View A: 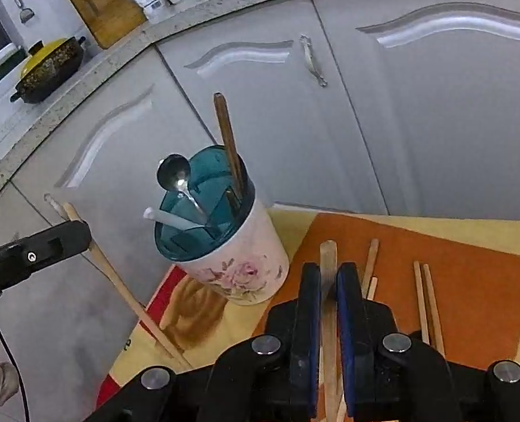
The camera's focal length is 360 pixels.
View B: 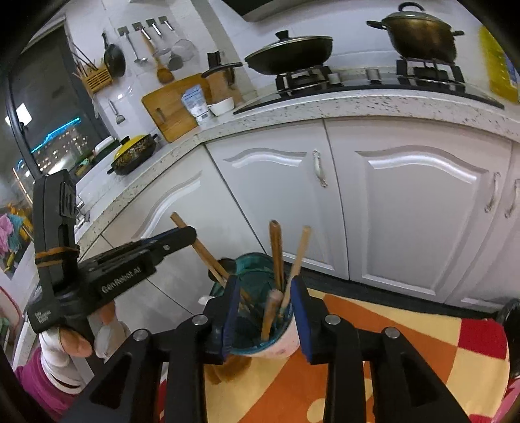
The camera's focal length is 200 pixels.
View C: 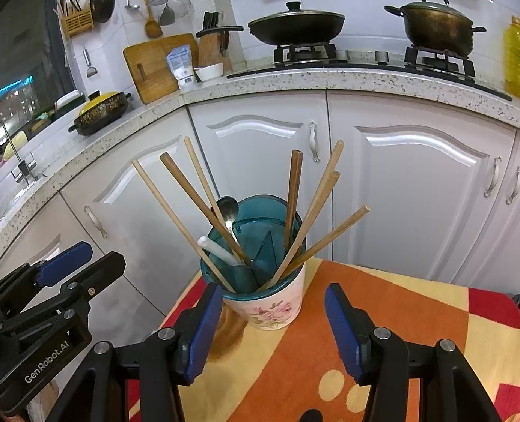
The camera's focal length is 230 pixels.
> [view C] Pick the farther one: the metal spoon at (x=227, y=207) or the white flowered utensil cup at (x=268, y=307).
The metal spoon
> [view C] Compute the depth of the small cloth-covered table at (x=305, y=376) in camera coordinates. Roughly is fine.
23 centimetres
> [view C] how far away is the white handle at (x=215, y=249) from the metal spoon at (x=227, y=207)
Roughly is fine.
5 centimetres
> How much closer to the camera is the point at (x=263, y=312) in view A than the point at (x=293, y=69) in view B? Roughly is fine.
11 centimetres
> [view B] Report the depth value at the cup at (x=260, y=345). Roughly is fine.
19 centimetres
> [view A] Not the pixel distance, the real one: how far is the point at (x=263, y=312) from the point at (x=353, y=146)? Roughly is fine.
46 centimetres
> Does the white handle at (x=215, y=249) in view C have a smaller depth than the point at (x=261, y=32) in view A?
Yep
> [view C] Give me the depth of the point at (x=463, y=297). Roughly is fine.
23 centimetres
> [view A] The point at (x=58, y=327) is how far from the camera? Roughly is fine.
69 centimetres
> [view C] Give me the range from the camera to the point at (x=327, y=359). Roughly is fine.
24 centimetres
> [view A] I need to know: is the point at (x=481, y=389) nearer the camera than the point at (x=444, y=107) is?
Yep
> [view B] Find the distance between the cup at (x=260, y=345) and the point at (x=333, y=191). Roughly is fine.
43 centimetres
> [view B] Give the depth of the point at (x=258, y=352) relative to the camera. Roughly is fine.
19 centimetres
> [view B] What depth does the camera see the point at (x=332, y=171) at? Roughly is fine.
46 centimetres
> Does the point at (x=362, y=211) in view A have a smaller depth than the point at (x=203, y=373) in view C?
Nope
